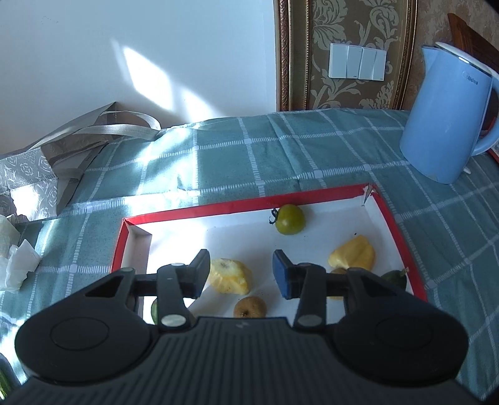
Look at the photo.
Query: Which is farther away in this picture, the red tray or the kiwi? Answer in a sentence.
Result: Of the two, the red tray and the kiwi, the farther is the red tray.
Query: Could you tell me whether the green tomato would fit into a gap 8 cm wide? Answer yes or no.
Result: Yes.
